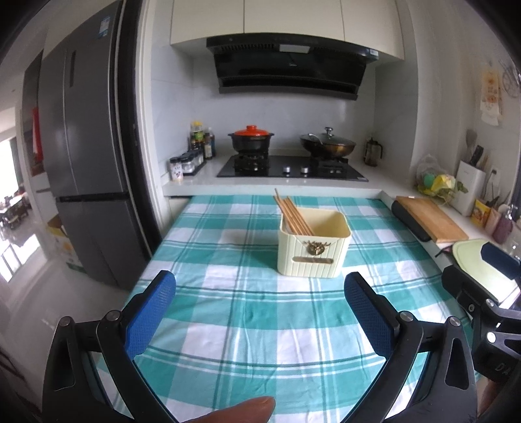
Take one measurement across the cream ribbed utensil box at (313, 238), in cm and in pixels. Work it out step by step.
Physical size ≈ 17.8 cm
Edges: (311, 277), (316, 208)
Size in pixels = sqrt((316 - 311)^2 + (277 - 208)^2) = 69 px
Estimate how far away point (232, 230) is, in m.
0.65
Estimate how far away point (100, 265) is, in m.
1.11
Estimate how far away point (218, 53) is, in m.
0.83
